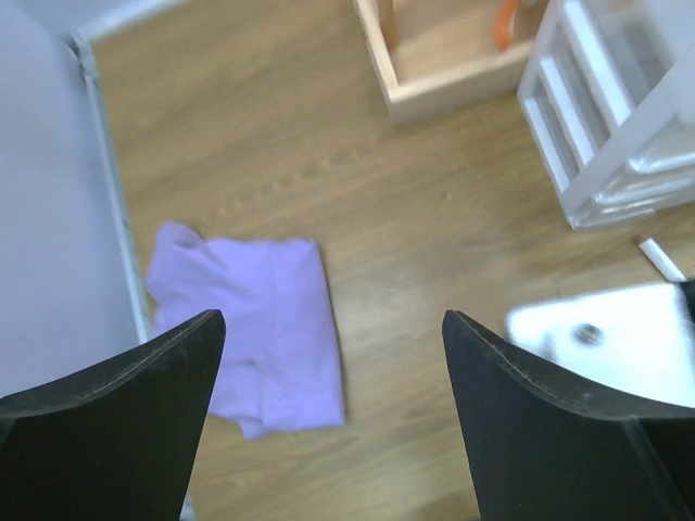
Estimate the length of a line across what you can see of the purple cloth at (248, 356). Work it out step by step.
Actual size ≈ 20.1 cm
Edge pixels: (231, 240), (260, 436)
Apparent size = √((260 − 231)² + (436 − 240)²) = 198 px
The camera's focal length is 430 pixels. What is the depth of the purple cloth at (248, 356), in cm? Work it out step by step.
Depth = focal length × actual size ÷ apparent size = 430 × 20.1 ÷ 198 = 43.7 cm
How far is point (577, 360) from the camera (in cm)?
10.7
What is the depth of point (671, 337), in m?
0.100
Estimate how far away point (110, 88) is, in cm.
56.4
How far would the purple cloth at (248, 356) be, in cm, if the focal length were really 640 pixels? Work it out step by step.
Depth = focal length × actual size ÷ apparent size = 640 × 20.1 ÷ 198 = 65.0 cm
